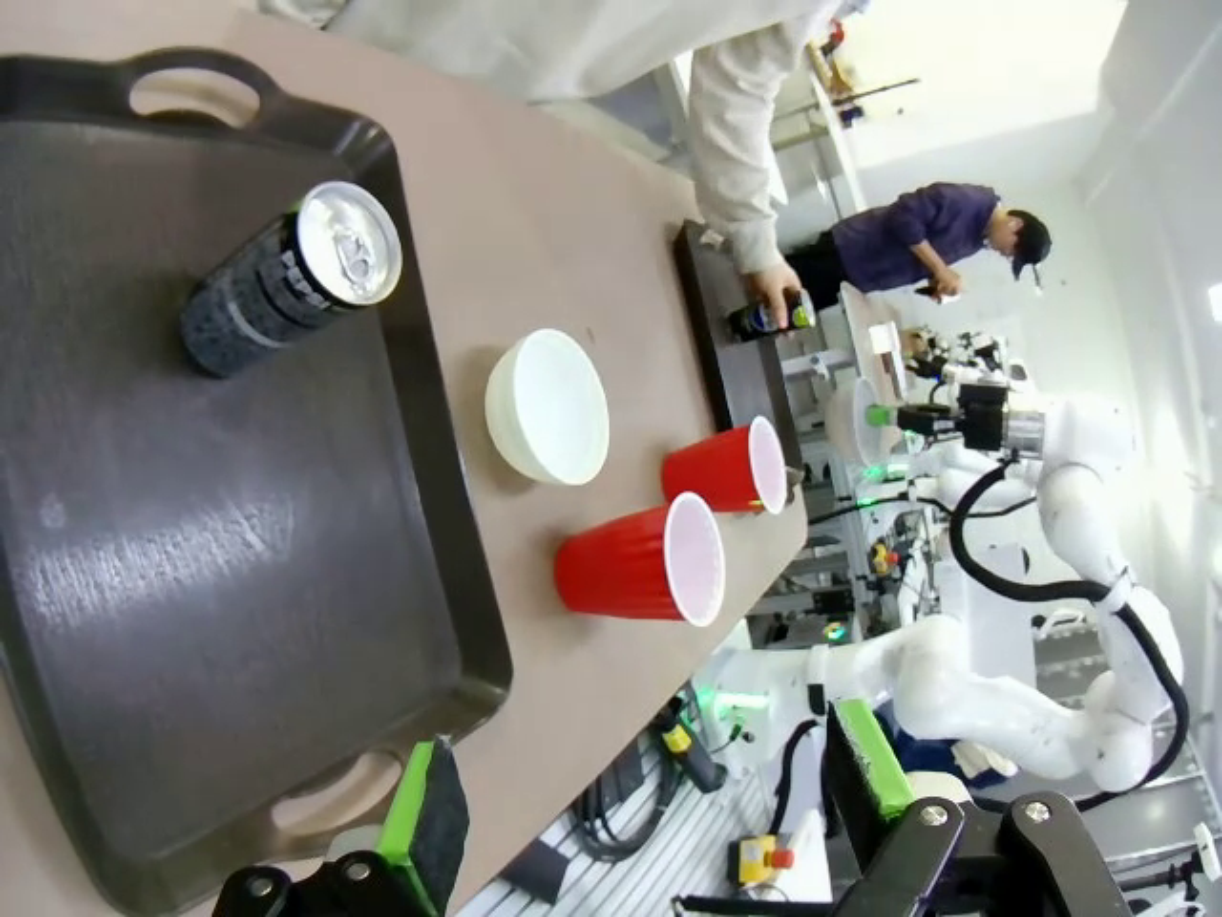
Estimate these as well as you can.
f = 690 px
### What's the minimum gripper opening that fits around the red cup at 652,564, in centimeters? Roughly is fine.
7

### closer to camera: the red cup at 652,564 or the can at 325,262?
can

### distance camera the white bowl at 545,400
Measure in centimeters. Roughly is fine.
47

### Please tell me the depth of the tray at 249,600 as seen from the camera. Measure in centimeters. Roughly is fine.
30

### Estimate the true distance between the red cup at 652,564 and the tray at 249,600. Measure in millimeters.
256

